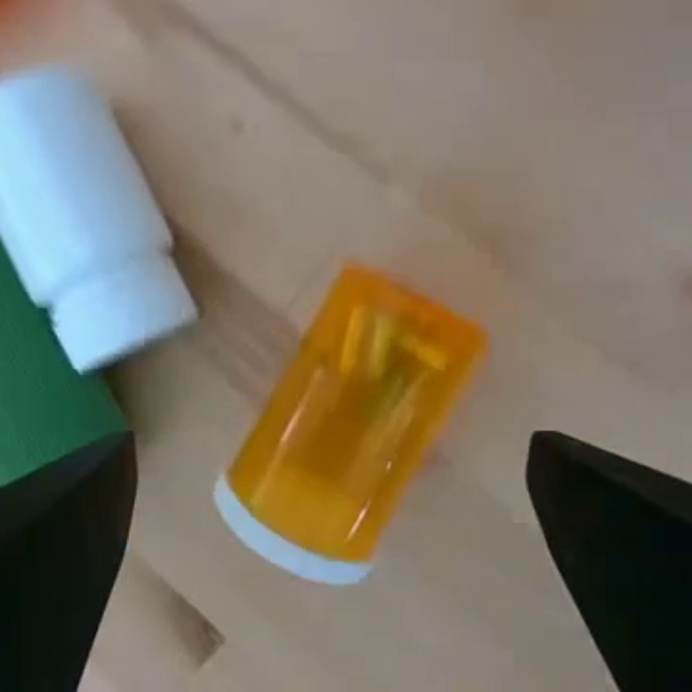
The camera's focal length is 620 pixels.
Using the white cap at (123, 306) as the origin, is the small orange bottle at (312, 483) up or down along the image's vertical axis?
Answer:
down
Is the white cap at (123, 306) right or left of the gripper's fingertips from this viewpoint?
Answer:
left
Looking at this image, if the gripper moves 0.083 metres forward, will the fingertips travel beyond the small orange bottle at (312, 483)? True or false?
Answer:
true
